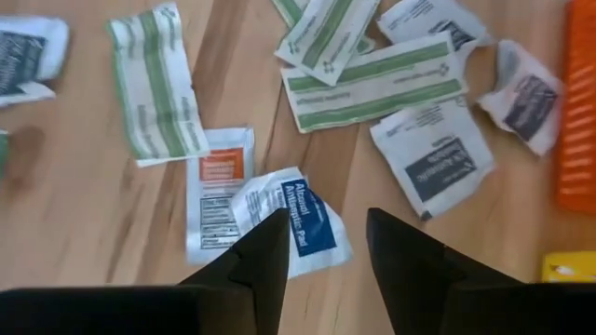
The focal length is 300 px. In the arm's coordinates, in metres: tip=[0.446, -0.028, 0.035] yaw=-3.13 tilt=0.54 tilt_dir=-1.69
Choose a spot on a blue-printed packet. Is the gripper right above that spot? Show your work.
Blue-printed packet: pixel (276, 191)
Spot straight below the gripper: (320, 218)
Gap right in the image ≈ -0.021 m
Gap up in the image ≈ 0.013 m
Image right, in the arm's axes = (cos(yaw), sin(yaw)) = (cos(-3.13), sin(-3.13)) = (-1.000, -0.012)
Image up, in the arm's axes = (-sin(yaw), cos(yaw)) = (0.012, -1.000)
Move = gap right · image right + gap up · image up = -0.021 · (-1.000, -0.012) + 0.013 · (0.012, -1.000) = (0.021, -0.013) m
Target = tip + move = (0.446, -0.028) + (0.021, -0.013) = (0.467, -0.041) m
Distance to move = √(0.021² + (-0.013)²) = 0.025 m
Lined up (within 0.02 m)? 0.025 ≥ 0.02, so no
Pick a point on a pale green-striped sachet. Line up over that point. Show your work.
Pale green-striped sachet: pixel (318, 46)
Spot straight below the gripper: (320, 218)
Gap right in the image ≈ -0.001 m
Gap up in the image ≈ 0.088 m
Image right, in the arm's axes = (cos(yaw), sin(yaw)) = (cos(-3.13), sin(-3.13)) = (-1.000, -0.012)
Image up, in the arm's axes = (-sin(yaw), cos(yaw)) = (0.012, -1.000)
Move = gap right · image right + gap up · image up = -0.001 · (-1.000, -0.012) + 0.088 · (0.012, -1.000) = (0.002, -0.088) m
Target = tip + move = (0.446, -0.028) + (0.002, -0.088) = (0.448, -0.116) m
Distance to move = √(0.002² + (-0.088)²) = 0.088 m
Already lined up (within 0.02 m)? 0.088 ≥ 0.02, so no
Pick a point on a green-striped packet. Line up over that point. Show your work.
Green-striped packet: pixel (396, 78)
Spot straight below the gripper: (320, 218)
Gap right in the image ≈ 0.040 m
Gap up in the image ≈ 0.072 m
Image right, in the arm's axes = (cos(yaw), sin(yaw)) = (cos(-3.13), sin(-3.13)) = (-1.000, -0.012)
Image up, in the arm's axes = (-sin(yaw), cos(yaw)) = (0.012, -1.000)
Move = gap right · image right + gap up · image up = 0.040 · (-1.000, -0.012) + 0.072 · (0.012, -1.000) = (-0.039, -0.072) m
Target = tip + move = (0.446, -0.028) + (-0.039, -0.072) = (0.407, -0.100) m
Distance to move = √((-0.039)² + (-0.072)²) = 0.082 m
Already lined up (within 0.02 m)? 0.082 ≥ 0.02, so no
